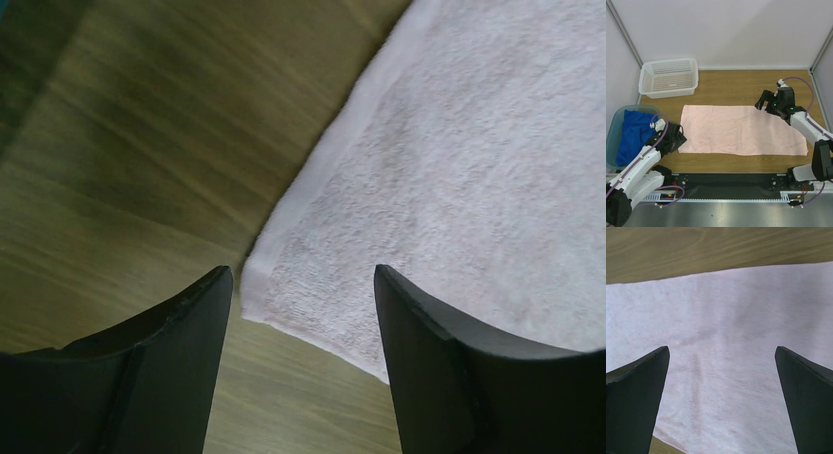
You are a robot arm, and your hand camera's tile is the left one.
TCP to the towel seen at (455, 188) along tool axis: 52 mm
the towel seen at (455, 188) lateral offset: Right by 77 mm
